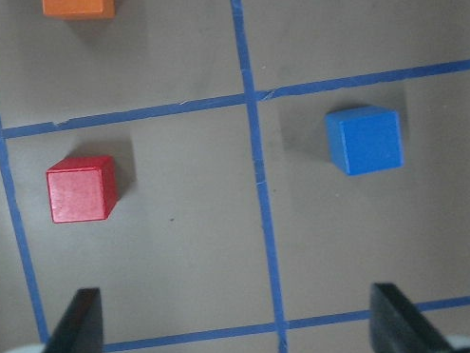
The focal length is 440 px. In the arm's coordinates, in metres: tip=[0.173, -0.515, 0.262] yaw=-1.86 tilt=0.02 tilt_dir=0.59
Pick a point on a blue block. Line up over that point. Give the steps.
Blue block: at (364, 135)
Spot straight below the gripper: (217, 167)
Gap right in the image ≈ 0.124 m
Gap up in the image ≈ 0.033 m
Image right, in the arm's axes = (cos(yaw), sin(yaw)) = (cos(-1.86), sin(-1.86)) = (-0.285, -0.958)
Image up, in the arm's axes = (-sin(yaw), cos(yaw)) = (0.958, -0.285)
Move = gap right × image right + gap up × image up = 0.124 × (-0.285, -0.958) + 0.033 × (0.958, -0.285) = (-0.004, -0.128) m
Goal = tip + move = (0.173, -0.515) + (-0.004, -0.128) = (0.169, -0.643) m
Distance to move = √((-0.004)² + (-0.128)²) = 0.128 m
Already lined up (within 0.02 m)? 0.128 ≥ 0.02, so no
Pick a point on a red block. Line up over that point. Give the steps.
Red block: at (83, 195)
Spot straight below the gripper: (217, 167)
Gap right in the image ≈ -0.117 m
Gap up in the image ≈ -0.013 m
Image right, in the arm's axes = (cos(yaw), sin(yaw)) = (cos(-1.86), sin(-1.86)) = (-0.285, -0.958)
Image up, in the arm's axes = (-sin(yaw), cos(yaw)) = (0.958, -0.285)
Move = gap right × image right + gap up × image up = -0.117 × (-0.285, -0.958) + (-0.013) × (0.958, -0.285) = (0.021, 0.116) m
Goal = tip + move = (0.173, -0.515) + (0.021, 0.116) = (0.194, -0.399) m
Distance to move = √(0.021² + 0.116²) = 0.118 m
Already lined up (within 0.02 m)? 0.118 ≥ 0.02, so no
